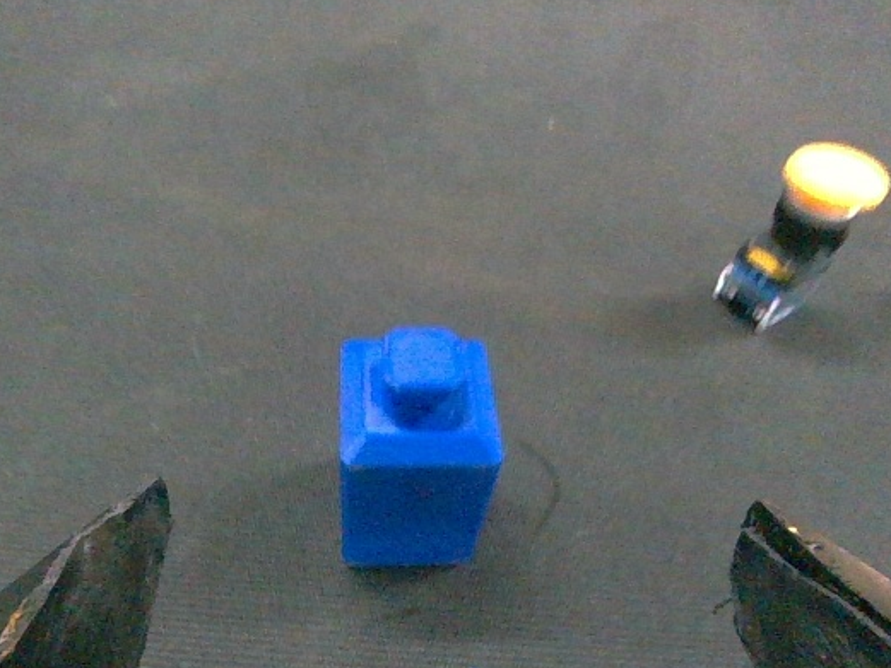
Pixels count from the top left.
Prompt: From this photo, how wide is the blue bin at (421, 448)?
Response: Around 4 cm, I'd say.

